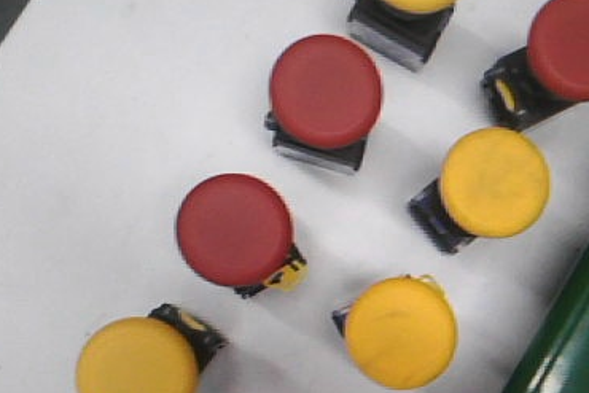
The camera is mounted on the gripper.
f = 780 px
Planning a pinch grasp on the red button located at (x=327, y=83): how wide is it? (Unit: inches)
1.4
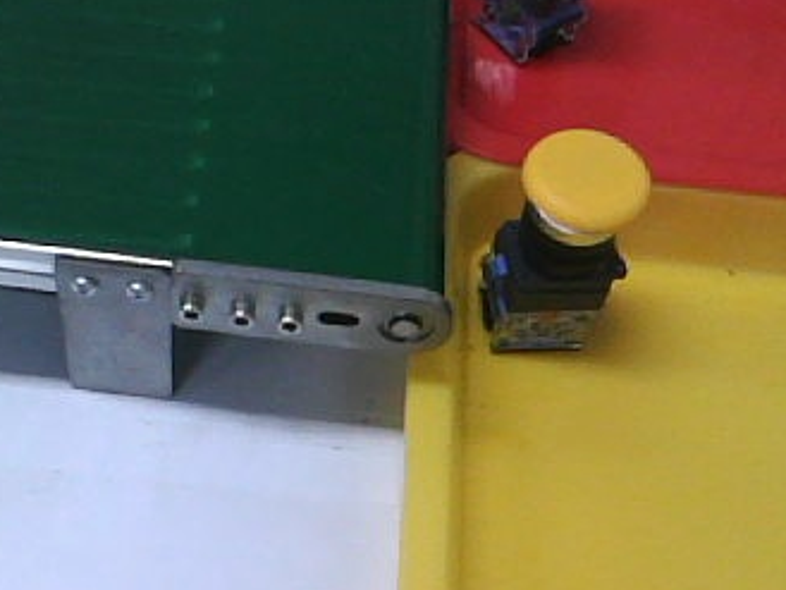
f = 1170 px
Planning a pinch grasp on the yellow button located at (x=584, y=177): how wide is it? (Unit: inches)
1.4
